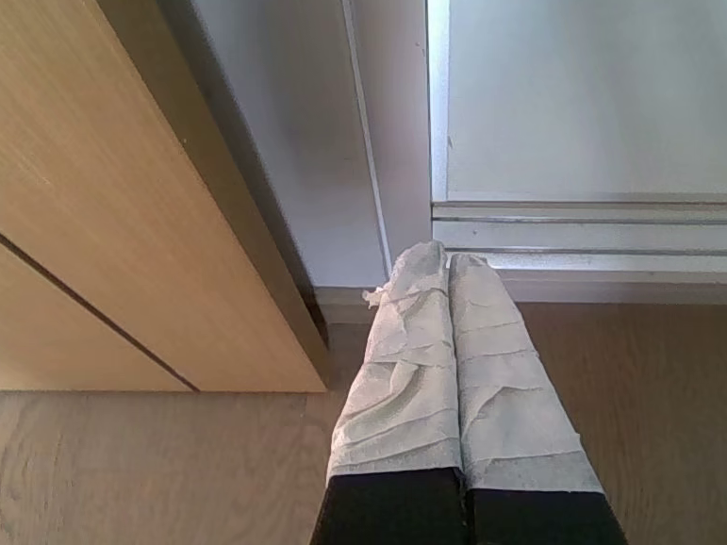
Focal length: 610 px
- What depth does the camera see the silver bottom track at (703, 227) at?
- 73.5 cm
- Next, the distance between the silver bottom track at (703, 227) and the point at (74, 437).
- 79.4 cm
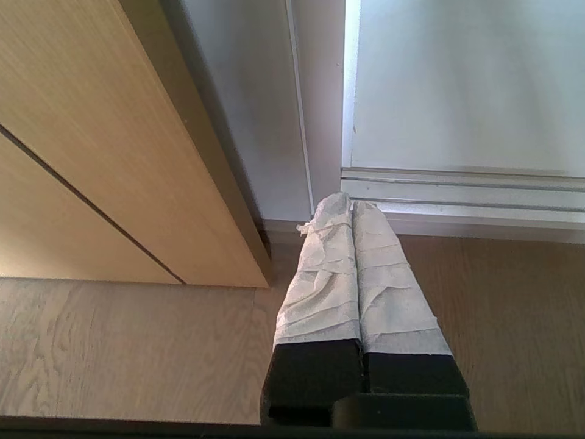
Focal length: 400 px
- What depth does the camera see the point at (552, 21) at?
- 90.4 cm
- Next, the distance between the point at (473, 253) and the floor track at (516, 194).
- 13.3 cm
